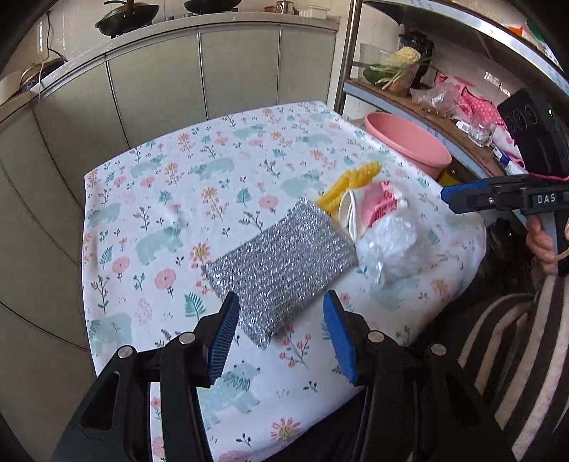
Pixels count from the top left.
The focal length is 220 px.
Of the point at (x=187, y=403) and the point at (x=445, y=304), which is a longer way from the camera? -> the point at (x=445, y=304)
Depth reading at the point at (x=428, y=161) (mm)? No need to be exact. -> about 330 mm
Distance of the point at (x=112, y=253) from the lens (mm)? No need to be exact. -> about 191 mm
Between the point at (x=181, y=183) and the point at (x=417, y=295), which is nearer the lens? -> the point at (x=417, y=295)
please estimate depth for the point at (x=409, y=325)
Answer in mm. No need to be exact. -> about 151 mm
Any idea how far the point at (x=428, y=161) is from the point at (x=445, y=304) (mm)? No need to be exact. -> about 298 mm
Compute the norm of the vector from the point at (x=417, y=295) to the point at (x=112, y=253). Answer in mm. No need to be exact. -> about 319 mm
